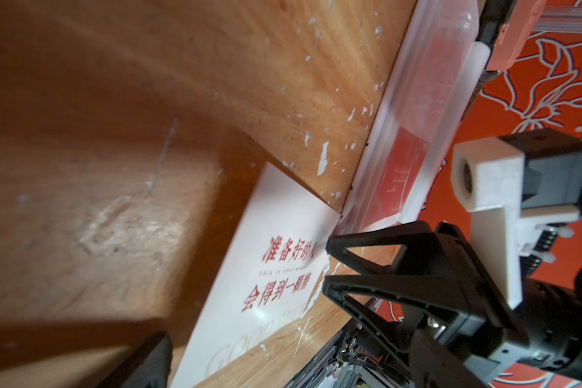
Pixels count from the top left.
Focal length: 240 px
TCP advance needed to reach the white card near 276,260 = 2.0 in
